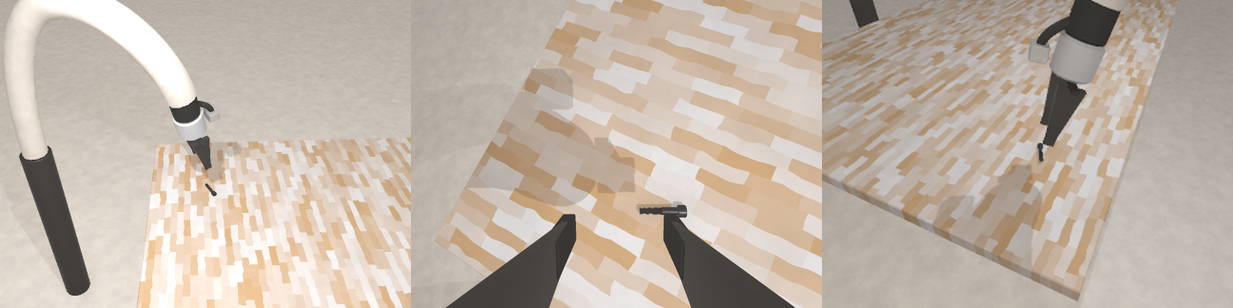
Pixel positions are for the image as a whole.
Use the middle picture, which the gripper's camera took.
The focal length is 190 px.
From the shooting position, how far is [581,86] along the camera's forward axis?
0.784 ft

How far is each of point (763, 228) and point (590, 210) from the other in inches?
6.81

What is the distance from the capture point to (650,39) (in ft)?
0.79

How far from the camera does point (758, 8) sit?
0.23m

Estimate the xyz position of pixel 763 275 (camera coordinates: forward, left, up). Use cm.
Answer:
(17.0, -13.8, -11.4)

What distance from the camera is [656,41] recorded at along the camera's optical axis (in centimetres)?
23.8

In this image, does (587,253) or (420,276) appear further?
(420,276)

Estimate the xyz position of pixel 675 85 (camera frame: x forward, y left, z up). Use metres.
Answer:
(0.222, -0.069, 0.079)

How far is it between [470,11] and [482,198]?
1454 mm

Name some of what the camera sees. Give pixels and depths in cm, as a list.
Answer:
- bolt [666,210]: 18.5 cm

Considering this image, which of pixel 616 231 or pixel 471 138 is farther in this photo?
pixel 471 138

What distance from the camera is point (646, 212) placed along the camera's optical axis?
0.19 m

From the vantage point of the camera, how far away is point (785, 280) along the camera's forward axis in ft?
0.55

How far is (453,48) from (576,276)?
147.2cm

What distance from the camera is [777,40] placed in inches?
8.57

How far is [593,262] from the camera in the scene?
192mm

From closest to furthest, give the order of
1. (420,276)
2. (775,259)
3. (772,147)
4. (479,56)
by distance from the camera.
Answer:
1. (775,259)
2. (772,147)
3. (420,276)
4. (479,56)

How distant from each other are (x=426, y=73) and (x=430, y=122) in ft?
1.04
